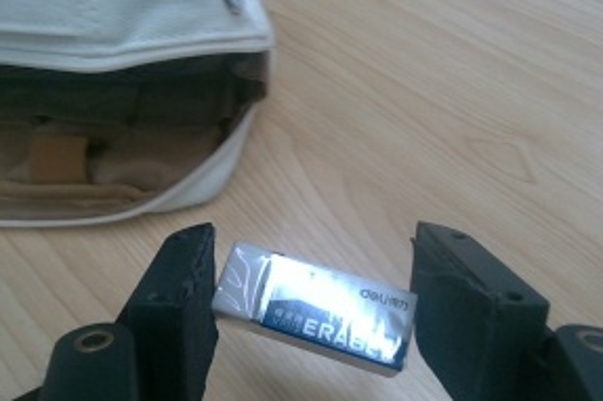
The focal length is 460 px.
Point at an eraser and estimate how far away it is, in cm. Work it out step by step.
Pixel: (316, 307)
Edge pixels: (218, 280), (410, 337)
Size in pixels = √((410 − 218)² + (337 − 280)²) = 200 px
True size ≈ 3.9 cm
Depth = focal length × true size / size in pixels = 460 × 3.9 / 200 = 9.0 cm
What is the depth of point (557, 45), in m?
0.216
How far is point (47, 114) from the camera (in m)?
0.201
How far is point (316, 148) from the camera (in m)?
0.197
